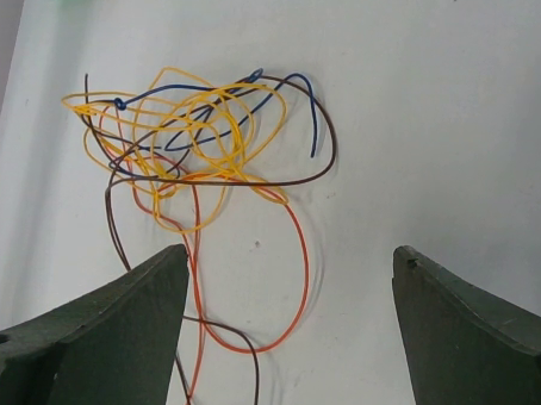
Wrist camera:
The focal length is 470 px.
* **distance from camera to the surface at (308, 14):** 11.0 inches.
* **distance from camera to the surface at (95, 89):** 18.6 inches.
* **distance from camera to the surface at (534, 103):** 7.2 inches.
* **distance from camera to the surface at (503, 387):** 2.7 inches.
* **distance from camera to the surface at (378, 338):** 8.6 inches.
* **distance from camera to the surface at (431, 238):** 8.1 inches.
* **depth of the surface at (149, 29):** 16.3 inches.
